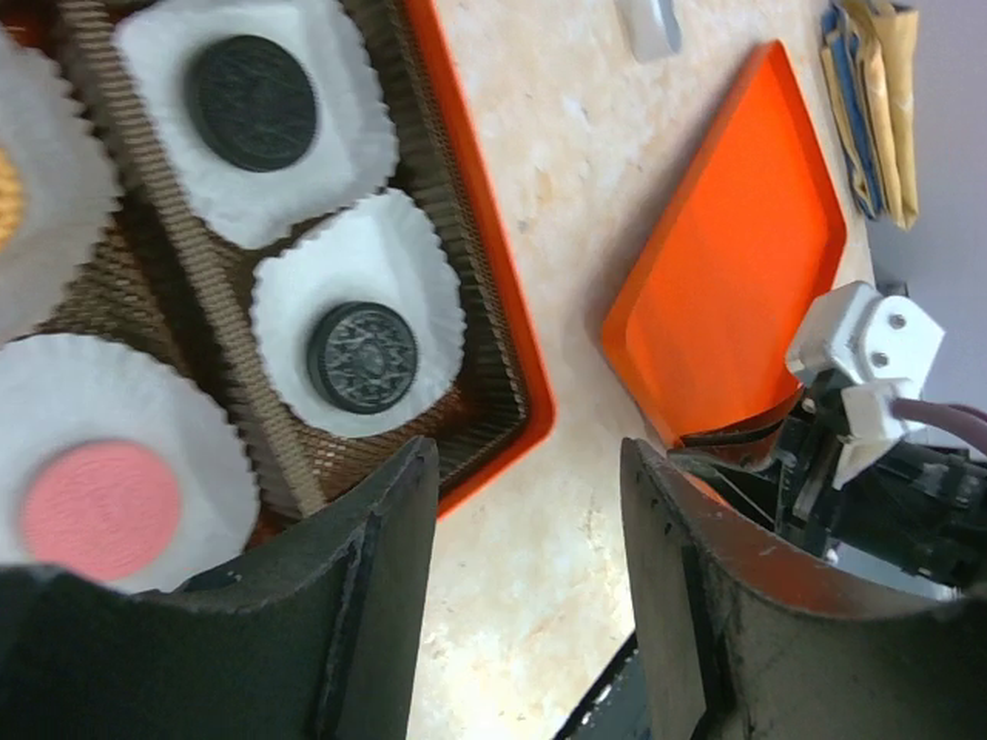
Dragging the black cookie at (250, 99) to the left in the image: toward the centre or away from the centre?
Away from the centre.
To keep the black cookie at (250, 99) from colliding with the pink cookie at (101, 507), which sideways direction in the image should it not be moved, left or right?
Left.
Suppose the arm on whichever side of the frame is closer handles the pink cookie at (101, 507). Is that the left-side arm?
Yes.
